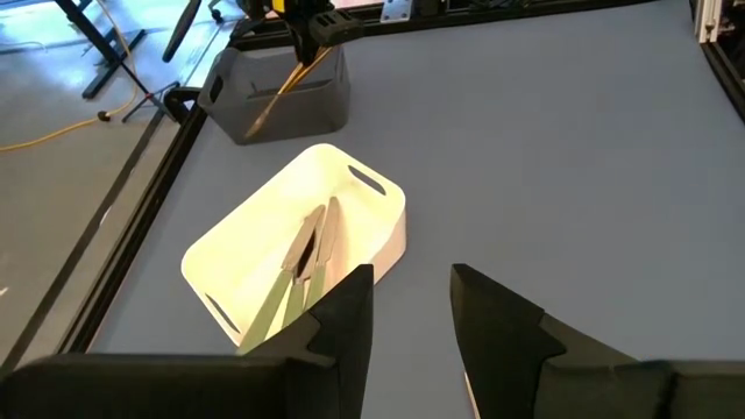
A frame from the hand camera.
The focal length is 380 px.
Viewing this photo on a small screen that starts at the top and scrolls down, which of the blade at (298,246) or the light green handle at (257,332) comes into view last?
the light green handle
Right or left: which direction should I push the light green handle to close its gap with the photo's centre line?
right
